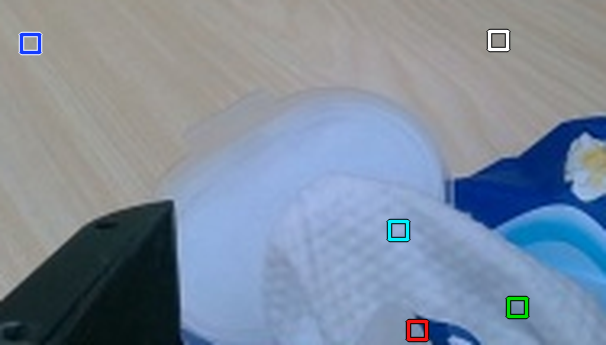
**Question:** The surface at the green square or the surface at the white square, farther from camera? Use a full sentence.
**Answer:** Of the surface at the green square and the surface at the white square, the one farther from the camera is the surface at the white square.

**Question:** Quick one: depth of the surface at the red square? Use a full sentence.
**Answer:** The surface at the red square appears at a camera distance of 0.114 m.

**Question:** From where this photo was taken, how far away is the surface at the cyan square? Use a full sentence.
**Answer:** From where the picture was taken, the surface at the cyan square is about 0.150 m away.

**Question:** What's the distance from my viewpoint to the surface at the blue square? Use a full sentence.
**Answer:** Looking through the camera, the surface at the blue square is about 0.303 m away.

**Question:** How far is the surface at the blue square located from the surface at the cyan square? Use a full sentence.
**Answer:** The real-world distance between the surface at the blue square and the surface at the cyan square is approximately 0.213 m.

